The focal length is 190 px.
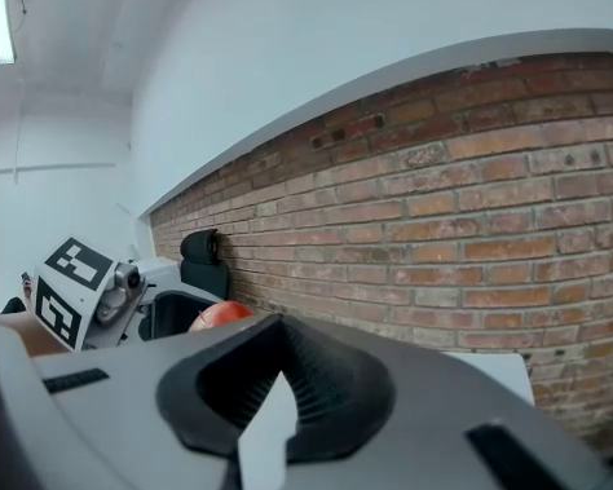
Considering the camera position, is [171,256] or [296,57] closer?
[296,57]

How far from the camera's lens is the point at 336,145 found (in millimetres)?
502

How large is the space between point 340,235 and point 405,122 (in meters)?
0.34

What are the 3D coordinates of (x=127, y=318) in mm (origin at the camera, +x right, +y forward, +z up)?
(-169, 141, -76)

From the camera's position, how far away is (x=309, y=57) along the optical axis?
0.34 m

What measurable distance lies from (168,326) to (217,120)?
67.7 cm

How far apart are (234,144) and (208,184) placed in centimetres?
48.5

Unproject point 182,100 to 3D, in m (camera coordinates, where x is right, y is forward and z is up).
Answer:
(-0.609, 0.704, 0.710)

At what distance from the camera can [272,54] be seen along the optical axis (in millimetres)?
386

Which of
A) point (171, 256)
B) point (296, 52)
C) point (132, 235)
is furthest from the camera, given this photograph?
point (132, 235)

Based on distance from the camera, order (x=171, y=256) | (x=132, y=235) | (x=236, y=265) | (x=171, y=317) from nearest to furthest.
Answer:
(x=171, y=317) < (x=236, y=265) < (x=171, y=256) < (x=132, y=235)

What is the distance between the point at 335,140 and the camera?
50.1 centimetres

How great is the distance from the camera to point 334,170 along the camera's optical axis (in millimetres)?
528

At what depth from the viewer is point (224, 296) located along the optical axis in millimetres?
788

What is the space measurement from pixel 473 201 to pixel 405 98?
0.28 metres

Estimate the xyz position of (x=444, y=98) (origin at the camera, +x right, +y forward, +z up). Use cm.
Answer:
(32.0, 32.3, 31.8)

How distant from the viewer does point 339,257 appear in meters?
0.58

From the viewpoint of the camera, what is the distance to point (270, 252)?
0.75 m

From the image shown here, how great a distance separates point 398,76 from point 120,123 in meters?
3.07

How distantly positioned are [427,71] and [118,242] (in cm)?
287.0

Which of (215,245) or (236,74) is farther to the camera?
(215,245)

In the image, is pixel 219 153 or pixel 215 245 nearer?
pixel 219 153

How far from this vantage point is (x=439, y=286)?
0.44m
